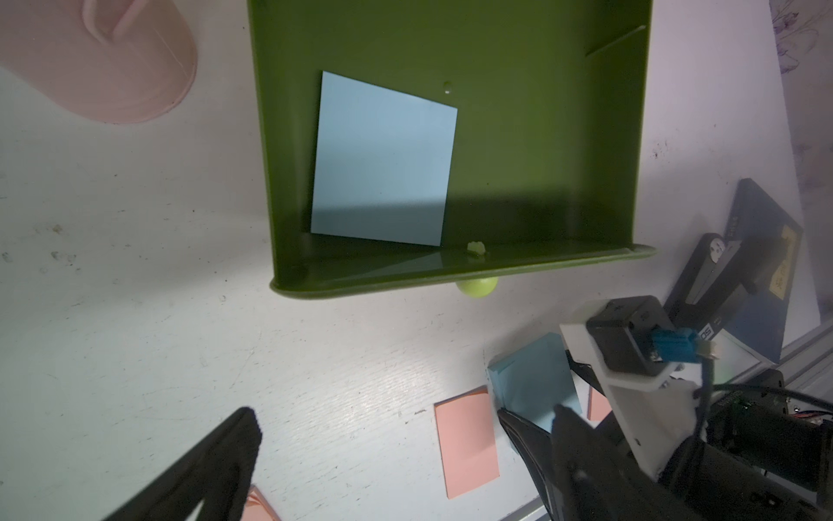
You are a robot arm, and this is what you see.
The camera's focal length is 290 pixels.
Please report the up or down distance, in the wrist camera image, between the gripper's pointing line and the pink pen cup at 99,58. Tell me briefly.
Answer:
Target offset 10.4 cm up.
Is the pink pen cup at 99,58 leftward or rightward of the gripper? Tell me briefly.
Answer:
Confirmed: left.
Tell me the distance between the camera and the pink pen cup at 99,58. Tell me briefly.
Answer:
That's 13.1 cm.
